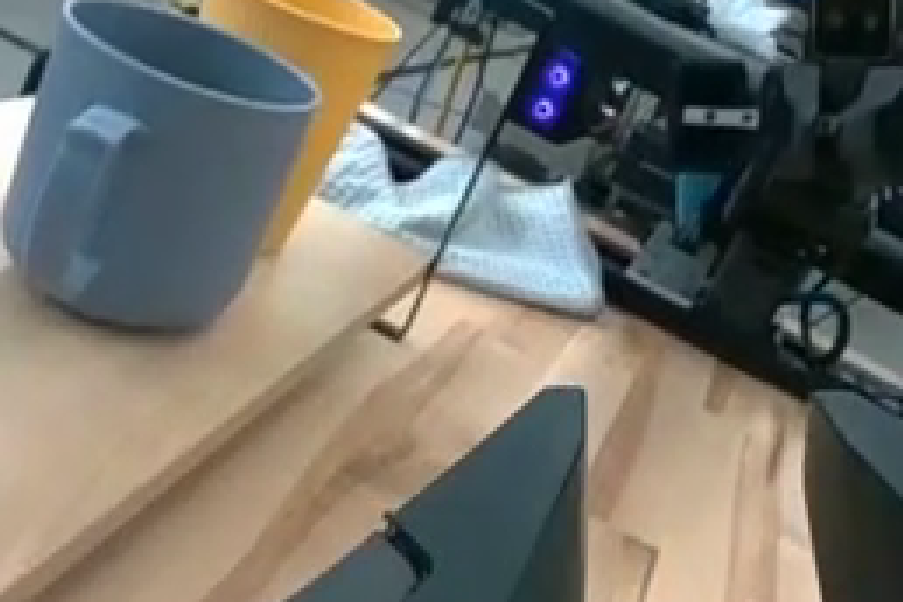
Operator: Teleop here, how wide is the grey-blue mug at column 173, row 117 so I can set the jaws in centimeters? Number only.
Robot: 7.7
